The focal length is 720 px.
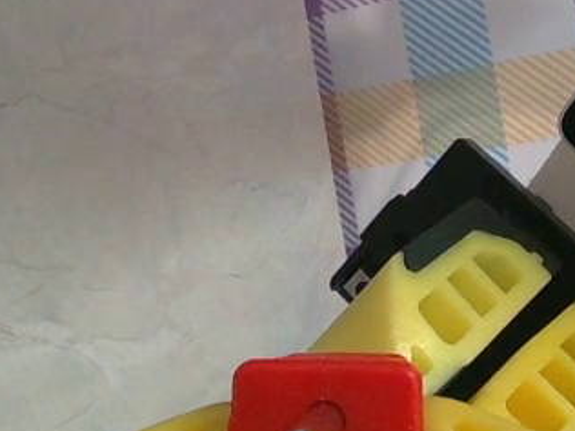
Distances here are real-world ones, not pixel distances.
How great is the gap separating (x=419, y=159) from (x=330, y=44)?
0.162 metres

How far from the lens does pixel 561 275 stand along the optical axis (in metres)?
0.174

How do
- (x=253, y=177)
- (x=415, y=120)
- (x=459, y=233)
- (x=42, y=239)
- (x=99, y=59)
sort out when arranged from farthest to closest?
(x=415, y=120)
(x=253, y=177)
(x=99, y=59)
(x=42, y=239)
(x=459, y=233)

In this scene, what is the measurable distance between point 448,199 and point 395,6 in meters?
0.611

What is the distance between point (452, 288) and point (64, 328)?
249mm

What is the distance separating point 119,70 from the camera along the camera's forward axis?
410 mm

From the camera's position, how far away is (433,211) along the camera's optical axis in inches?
7.58

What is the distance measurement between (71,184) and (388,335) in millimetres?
267

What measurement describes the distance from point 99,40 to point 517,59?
0.472 m

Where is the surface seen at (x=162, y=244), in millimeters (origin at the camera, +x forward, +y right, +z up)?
(433, -74, -17)

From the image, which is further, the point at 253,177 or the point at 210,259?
the point at 253,177

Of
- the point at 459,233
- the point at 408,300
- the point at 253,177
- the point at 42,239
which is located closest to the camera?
the point at 408,300

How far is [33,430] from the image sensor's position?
325mm

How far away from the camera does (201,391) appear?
1.481 ft

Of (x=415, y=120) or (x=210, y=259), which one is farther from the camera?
(x=415, y=120)

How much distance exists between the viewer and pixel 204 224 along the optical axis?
0.478 meters

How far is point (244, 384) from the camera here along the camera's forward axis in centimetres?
7.8

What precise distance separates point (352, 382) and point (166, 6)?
1.393ft

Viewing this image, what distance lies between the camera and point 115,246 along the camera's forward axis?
0.390 metres

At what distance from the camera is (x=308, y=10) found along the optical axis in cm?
79.2

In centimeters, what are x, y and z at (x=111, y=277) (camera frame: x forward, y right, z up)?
(38.6, -9.3, -3.2)

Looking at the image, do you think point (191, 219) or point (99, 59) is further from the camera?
point (191, 219)

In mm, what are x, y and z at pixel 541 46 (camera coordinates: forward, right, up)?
(706, 259, 172)
